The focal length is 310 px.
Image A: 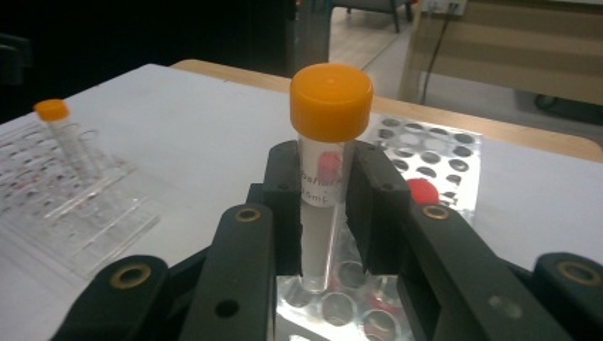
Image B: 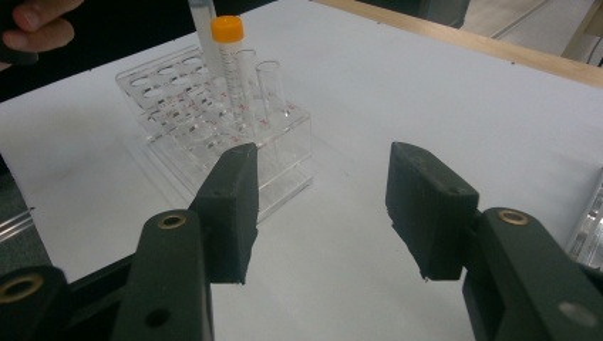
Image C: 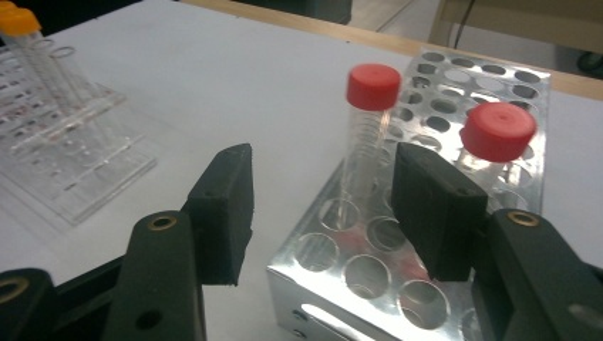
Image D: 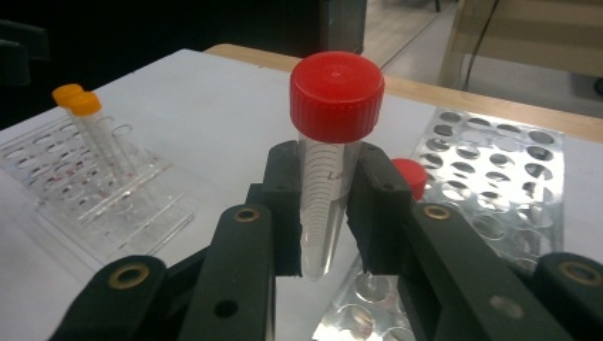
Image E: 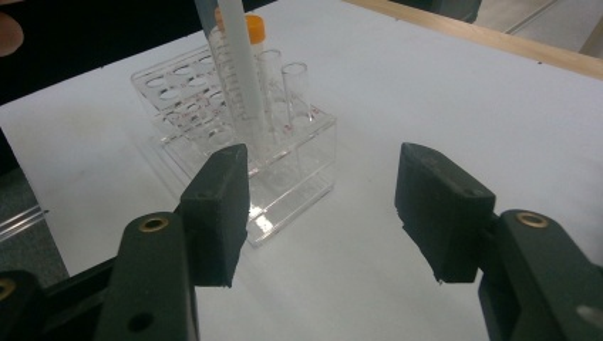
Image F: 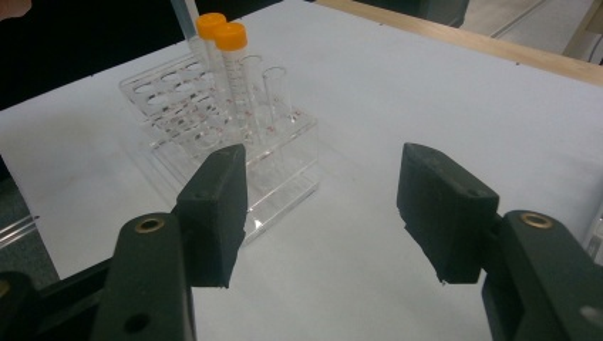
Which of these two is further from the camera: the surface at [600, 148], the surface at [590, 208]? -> surface at [600, 148]
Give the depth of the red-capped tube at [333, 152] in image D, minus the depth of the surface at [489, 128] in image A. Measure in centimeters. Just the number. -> -40.8
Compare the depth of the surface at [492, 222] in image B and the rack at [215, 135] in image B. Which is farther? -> rack at [215, 135] in image B
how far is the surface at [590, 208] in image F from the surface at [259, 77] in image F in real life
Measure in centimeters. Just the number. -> 26.3
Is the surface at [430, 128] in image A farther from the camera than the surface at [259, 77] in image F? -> yes
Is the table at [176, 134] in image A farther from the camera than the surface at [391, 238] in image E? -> yes
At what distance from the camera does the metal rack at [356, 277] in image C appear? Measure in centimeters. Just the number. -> 12.8
